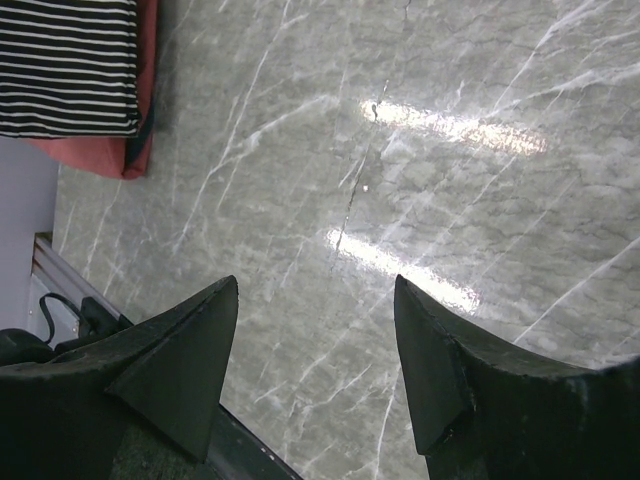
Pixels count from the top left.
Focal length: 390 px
Prompt: How far does the hand have to reach forward to get level with the striped cloth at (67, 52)? Tell me briefly.
Response: I'd say 28.1 cm.

Prompt: Could you work out how far sideways the hand has to go to line up with the striped cloth? Tell me briefly.
Response: Looks like 23.9 cm left.

